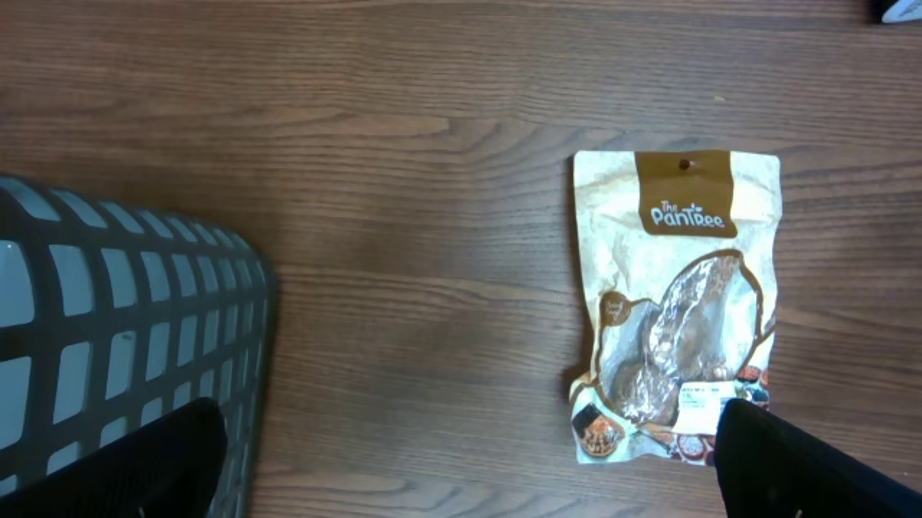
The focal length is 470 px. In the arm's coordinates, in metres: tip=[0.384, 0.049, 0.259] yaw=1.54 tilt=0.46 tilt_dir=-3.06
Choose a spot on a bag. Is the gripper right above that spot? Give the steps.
Bag: pixel (677, 209)
Spot straight below the gripper: (480, 303)
Error right in the picture ≈ 0.137 m
Error up in the picture ≈ 0.069 m
Picture right, in the arm's axes = (cos(yaw), sin(yaw)) = (cos(1.54), sin(1.54)) = (0.031, 1.000)
Picture up, in the arm's axes = (-sin(yaw), cos(yaw)) = (-1.000, 0.031)
Move = error right · picture right + error up · picture up = 0.137 · (0.031, 1.000) + 0.069 · (-1.000, 0.031) = (-0.065, 0.139) m
New position = tip + move = (0.384, 0.049) + (-0.065, 0.139) = (0.319, 0.188) m
Length of the move = √((-0.065)² + 0.139²) = 0.153 m
Lined up (within 0.02 m)? 0.153 ≥ 0.02, so no
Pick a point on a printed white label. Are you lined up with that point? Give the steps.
Printed white label: pixel (706, 396)
Spot straight below the gripper: (480, 303)
Error right in the picture ≈ 0.160 m
Error up in the picture ≈ -0.061 m
Picture right, in the arm's axes = (cos(yaw), sin(yaw)) = (cos(1.54), sin(1.54)) = (0.031, 1.000)
Picture up, in the arm's axes = (-sin(yaw), cos(yaw)) = (-1.000, 0.031)
Move = error right · picture right + error up · picture up = 0.160 · (0.031, 1.000) + (-0.061) · (-1.000, 0.031) = (0.066, 0.158) m
New position = tip + move = (0.384, 0.049) + (0.066, 0.158) = (0.450, 0.207) m
Length of the move = √(0.066² + 0.158²) = 0.171 m
Lined up (within 0.02 m)? 0.171 ≥ 0.02, so no
